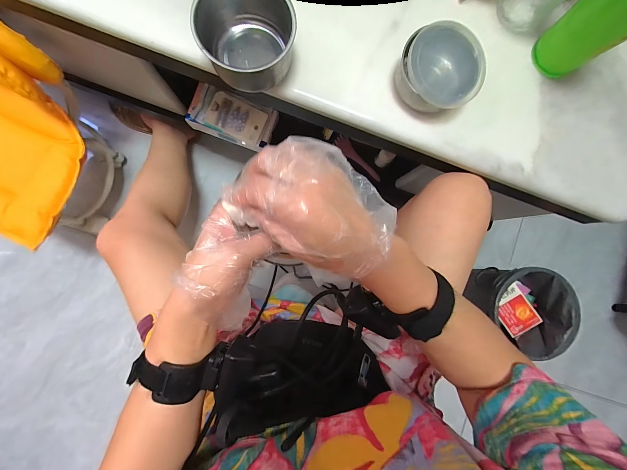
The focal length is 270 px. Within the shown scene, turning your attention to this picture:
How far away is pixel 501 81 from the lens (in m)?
0.37

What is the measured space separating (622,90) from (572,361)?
86.3 centimetres

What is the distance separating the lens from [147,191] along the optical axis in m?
0.53

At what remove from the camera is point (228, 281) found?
0.724 feet

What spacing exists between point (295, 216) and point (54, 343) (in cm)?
94.8

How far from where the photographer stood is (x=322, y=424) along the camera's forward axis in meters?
0.25

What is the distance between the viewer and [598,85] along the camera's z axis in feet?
1.27

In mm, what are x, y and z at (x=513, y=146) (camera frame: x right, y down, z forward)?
(274, -121, 365)

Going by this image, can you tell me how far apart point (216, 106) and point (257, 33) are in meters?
0.25

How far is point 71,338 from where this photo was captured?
749mm

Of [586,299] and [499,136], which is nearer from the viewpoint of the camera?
[499,136]

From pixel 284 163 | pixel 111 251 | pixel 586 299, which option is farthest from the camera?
pixel 586 299

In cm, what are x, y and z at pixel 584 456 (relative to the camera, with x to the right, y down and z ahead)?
(17.5, 14.3, 17.2)

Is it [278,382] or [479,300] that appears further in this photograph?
[479,300]

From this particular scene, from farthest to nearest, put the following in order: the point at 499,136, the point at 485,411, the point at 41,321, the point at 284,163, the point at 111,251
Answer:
the point at 41,321, the point at 111,251, the point at 499,136, the point at 485,411, the point at 284,163

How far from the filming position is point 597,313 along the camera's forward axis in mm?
843

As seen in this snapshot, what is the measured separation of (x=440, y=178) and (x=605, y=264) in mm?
934

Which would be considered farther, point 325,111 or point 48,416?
point 48,416

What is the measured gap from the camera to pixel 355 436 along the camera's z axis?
23.8 cm

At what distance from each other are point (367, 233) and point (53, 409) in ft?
3.45

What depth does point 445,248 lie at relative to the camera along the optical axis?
0.36 meters

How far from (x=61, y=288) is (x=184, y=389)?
767 mm

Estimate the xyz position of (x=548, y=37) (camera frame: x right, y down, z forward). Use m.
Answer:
(0.314, -0.263, 0.356)
